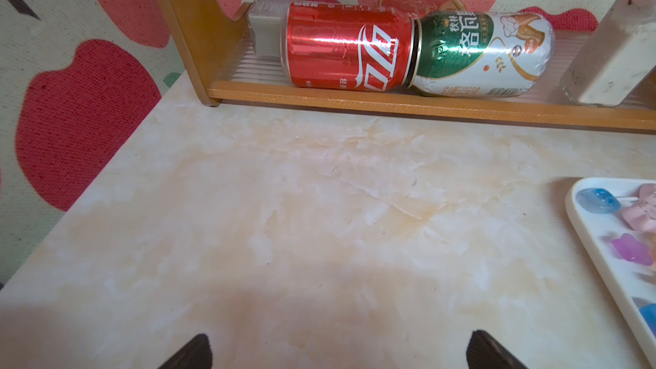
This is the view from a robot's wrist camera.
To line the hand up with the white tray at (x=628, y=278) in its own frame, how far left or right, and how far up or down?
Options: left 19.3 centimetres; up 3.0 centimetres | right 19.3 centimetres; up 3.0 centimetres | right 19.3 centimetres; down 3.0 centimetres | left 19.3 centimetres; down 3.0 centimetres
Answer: right 19.3 centimetres; down 3.0 centimetres
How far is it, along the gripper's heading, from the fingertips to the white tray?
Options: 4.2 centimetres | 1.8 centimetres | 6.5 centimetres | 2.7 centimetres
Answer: 6.5 centimetres
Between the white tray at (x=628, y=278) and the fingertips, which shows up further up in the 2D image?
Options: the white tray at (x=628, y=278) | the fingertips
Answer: the white tray at (x=628, y=278)
